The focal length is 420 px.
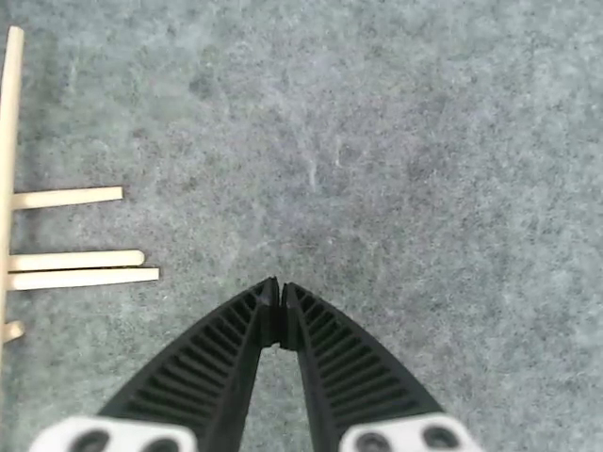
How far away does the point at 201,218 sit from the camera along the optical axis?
0.524 ft

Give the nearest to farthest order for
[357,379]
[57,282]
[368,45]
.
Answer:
1. [357,379]
2. [57,282]
3. [368,45]

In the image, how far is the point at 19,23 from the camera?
0.162 m

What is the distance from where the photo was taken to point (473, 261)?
0.168 meters

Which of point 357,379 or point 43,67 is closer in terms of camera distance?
point 357,379

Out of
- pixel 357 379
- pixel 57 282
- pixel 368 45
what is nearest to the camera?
pixel 357 379

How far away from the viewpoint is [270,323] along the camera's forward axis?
0.399ft

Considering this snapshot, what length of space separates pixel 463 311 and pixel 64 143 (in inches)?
6.44

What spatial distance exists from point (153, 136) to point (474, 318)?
5.58 inches

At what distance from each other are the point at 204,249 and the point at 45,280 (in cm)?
5.5

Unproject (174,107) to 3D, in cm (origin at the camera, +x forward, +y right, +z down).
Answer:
(16.3, -5.2, -4.6)

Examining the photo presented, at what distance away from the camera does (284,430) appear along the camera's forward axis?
0.154 metres

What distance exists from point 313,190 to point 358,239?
0.085ft

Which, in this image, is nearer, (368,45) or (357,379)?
(357,379)

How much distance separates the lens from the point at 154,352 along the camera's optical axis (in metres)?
0.152

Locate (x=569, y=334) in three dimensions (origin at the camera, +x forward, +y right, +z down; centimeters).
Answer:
(16.9, 10.2, 4.3)

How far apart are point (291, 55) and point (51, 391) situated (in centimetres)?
15.2

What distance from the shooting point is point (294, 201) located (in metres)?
0.163

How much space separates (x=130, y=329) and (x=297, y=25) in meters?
0.133

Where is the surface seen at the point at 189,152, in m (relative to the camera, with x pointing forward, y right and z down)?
(0.162, -0.046, -0.028)

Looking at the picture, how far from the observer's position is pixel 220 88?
16.5 centimetres

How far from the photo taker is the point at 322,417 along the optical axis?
0.269ft
